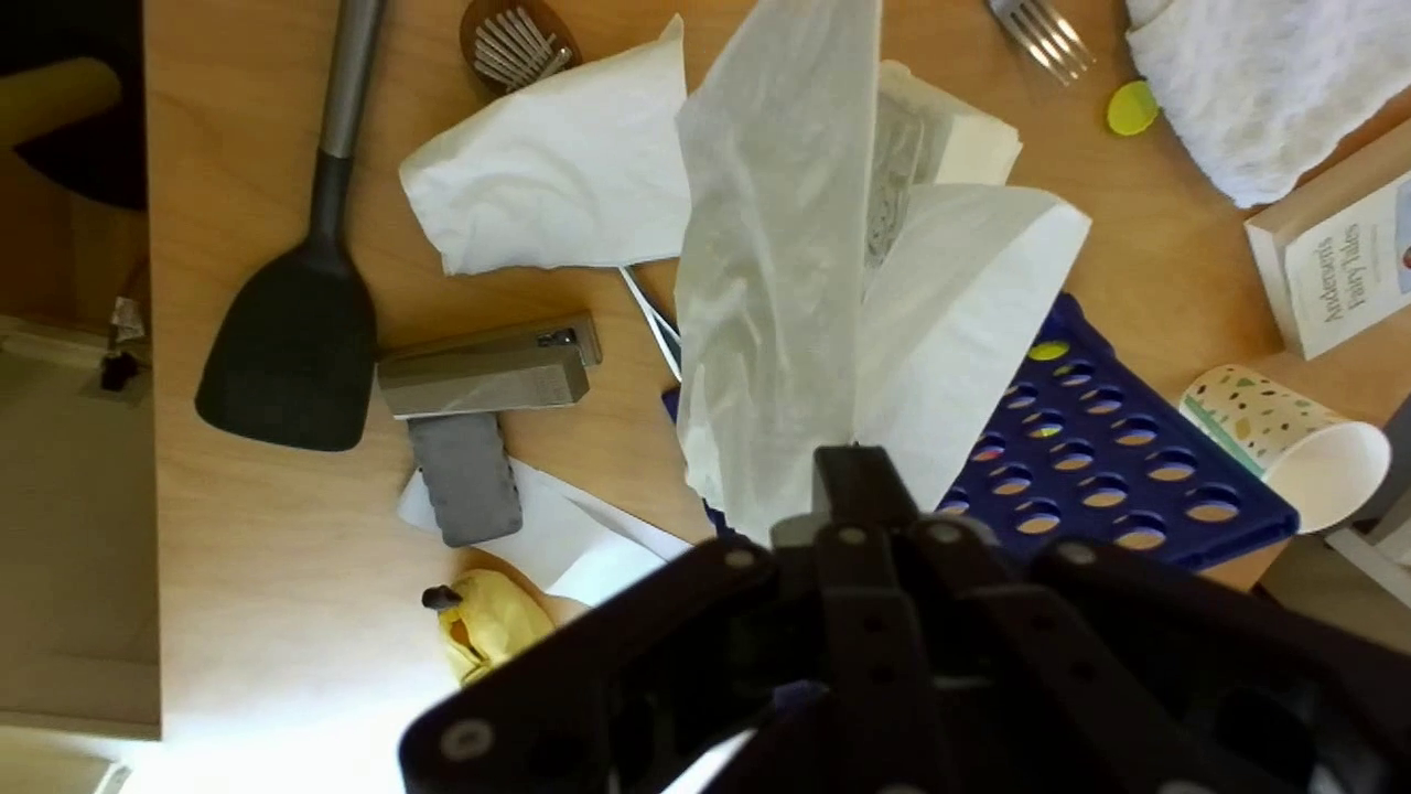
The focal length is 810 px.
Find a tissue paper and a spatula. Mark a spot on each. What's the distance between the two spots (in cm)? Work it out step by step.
Tissue paper: pixel (546, 185), depth ~ 45.6 cm
Spatula: pixel (287, 378), depth ~ 48.2 cm
Offset across the image ~ 19.3 cm
Depth offset = 48.2 - 45.6 = 2.6 cm
Total distance = sqrt(offset across the image**2 + depth offset**2) = sqrt(19.3**2 + 2.6**2) = 19.5 cm
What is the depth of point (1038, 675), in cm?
8.8
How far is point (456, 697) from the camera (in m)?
0.09
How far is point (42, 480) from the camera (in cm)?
103.2
